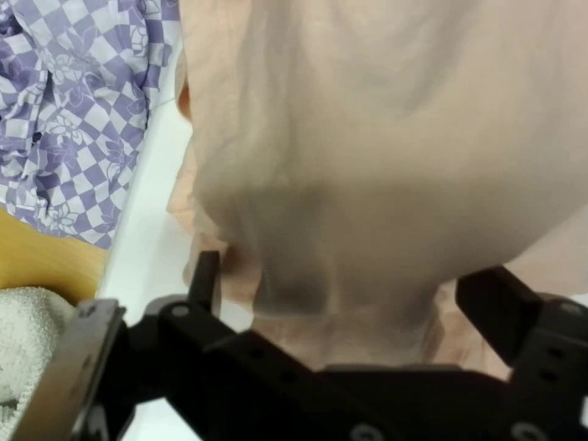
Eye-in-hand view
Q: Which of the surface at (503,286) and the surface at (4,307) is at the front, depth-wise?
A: surface at (503,286)
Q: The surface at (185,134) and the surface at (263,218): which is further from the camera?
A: surface at (185,134)
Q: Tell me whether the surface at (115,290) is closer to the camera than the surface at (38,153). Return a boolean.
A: true
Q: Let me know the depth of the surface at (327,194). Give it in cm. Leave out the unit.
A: 14.4
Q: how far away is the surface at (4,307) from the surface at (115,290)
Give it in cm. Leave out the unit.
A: 18.6
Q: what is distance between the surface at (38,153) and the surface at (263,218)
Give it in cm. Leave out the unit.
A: 26.3
